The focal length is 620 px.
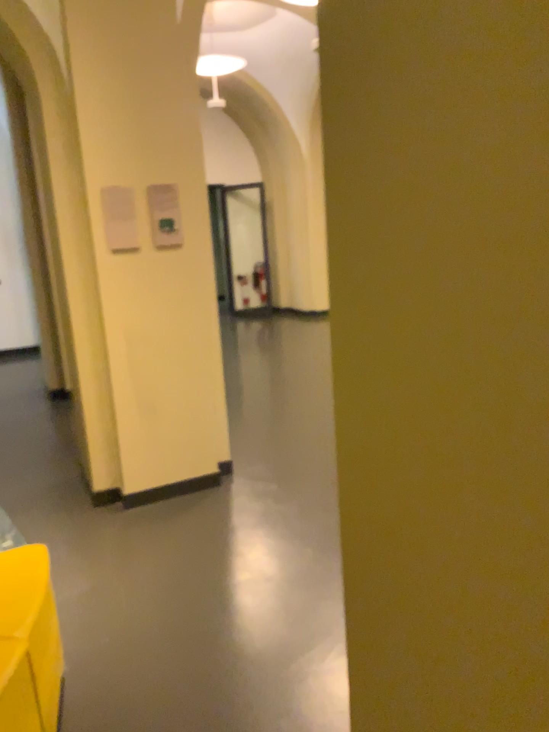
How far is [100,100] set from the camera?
118 inches

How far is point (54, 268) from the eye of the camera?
3303 millimetres

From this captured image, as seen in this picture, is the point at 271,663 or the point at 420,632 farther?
the point at 271,663

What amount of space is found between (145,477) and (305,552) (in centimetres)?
109

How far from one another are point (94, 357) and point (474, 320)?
119 inches

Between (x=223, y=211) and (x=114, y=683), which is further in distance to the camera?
(x=223, y=211)

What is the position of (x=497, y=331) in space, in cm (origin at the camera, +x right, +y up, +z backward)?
(17, 2, -47)

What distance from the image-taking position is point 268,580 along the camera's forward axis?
8.48 feet

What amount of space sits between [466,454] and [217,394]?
3095 mm

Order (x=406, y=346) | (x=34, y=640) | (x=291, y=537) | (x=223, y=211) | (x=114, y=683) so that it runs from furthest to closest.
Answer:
(x=223, y=211) > (x=291, y=537) > (x=114, y=683) > (x=34, y=640) > (x=406, y=346)

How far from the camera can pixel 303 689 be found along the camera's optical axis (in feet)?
6.44

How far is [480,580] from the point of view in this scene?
0.53 meters

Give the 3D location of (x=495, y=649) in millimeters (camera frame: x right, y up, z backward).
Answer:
(188, -247, -525)

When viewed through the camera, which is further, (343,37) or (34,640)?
(34,640)

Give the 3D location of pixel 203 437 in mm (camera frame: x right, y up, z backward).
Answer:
(-403, -456, -3541)

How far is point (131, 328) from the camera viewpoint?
3.26 m

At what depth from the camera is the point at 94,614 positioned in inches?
96.4

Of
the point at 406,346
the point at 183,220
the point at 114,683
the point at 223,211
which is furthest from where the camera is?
the point at 223,211

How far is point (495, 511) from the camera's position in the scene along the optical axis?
500 mm

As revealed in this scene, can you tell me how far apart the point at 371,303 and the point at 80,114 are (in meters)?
2.85

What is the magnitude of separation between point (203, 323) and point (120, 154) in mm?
985

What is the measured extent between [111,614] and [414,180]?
2363 millimetres

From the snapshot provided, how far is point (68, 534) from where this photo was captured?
3117 mm
